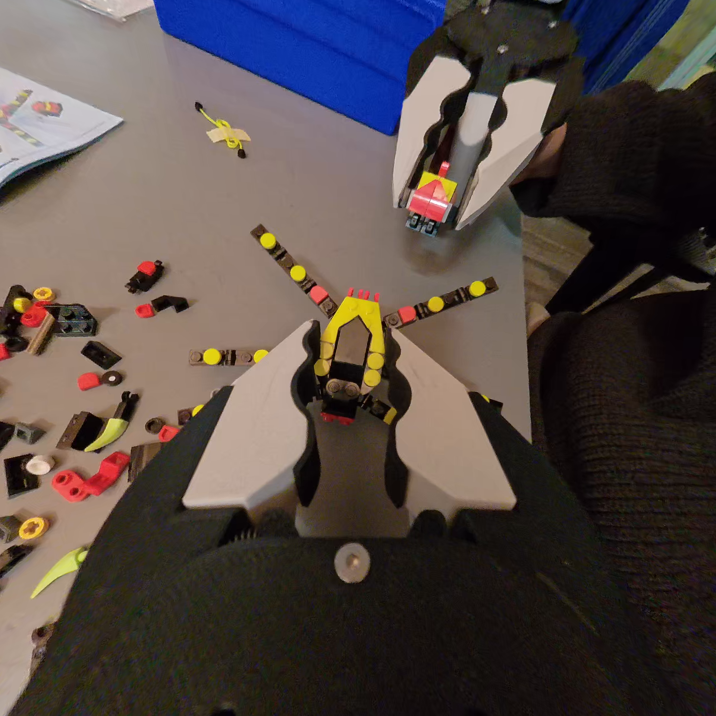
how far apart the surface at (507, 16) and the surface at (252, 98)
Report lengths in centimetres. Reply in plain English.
Straight-line distance, the surface at (507, 16) to the surface at (252, 98): 24.6 cm.
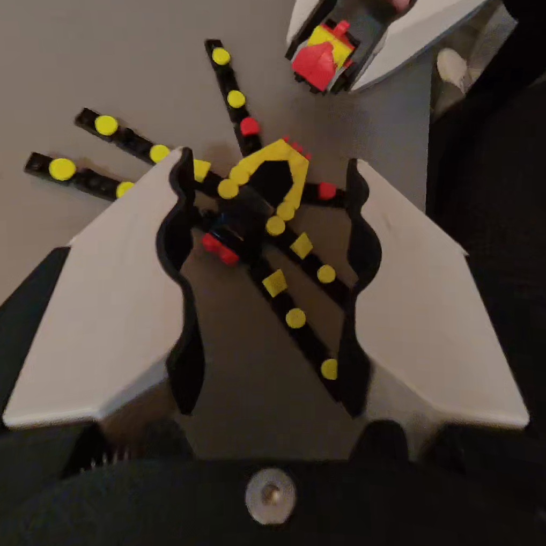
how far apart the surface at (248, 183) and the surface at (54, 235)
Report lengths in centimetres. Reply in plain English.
Straight-line distance, the surface at (248, 183) to the surface at (54, 235): 7.6 cm.
